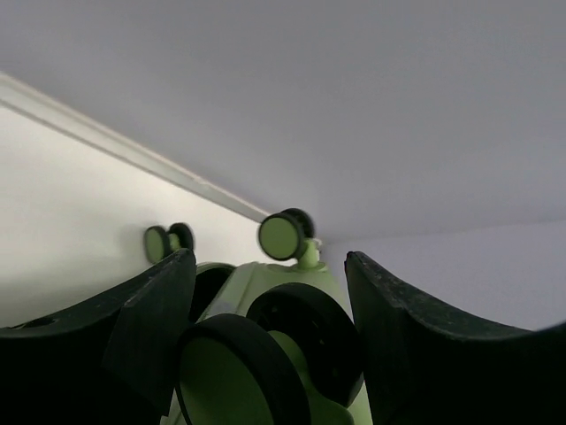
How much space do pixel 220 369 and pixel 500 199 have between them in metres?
0.74

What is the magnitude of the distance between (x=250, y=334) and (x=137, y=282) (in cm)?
3.8

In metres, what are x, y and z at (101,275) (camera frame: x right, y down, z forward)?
(-0.223, 0.070, 0.416)

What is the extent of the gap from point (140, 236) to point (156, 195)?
0.230ft

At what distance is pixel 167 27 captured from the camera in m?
0.30

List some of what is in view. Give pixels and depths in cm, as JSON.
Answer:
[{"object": "caster wheel", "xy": [256, 362], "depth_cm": 9.2}]

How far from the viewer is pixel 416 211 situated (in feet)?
2.50

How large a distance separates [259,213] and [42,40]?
497 millimetres

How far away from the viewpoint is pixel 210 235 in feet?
1.99

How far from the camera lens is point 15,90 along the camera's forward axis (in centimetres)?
36.4

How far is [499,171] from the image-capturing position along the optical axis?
0.56 m

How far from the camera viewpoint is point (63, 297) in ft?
1.23

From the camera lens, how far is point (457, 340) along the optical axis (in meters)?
0.05

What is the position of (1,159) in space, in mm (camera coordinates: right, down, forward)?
(-283, -57, 341)

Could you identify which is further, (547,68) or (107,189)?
(107,189)

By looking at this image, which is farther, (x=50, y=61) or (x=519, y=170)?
(x=519, y=170)

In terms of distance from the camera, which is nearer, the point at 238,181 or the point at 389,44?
the point at 389,44

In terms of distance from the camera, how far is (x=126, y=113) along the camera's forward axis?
0.43 m
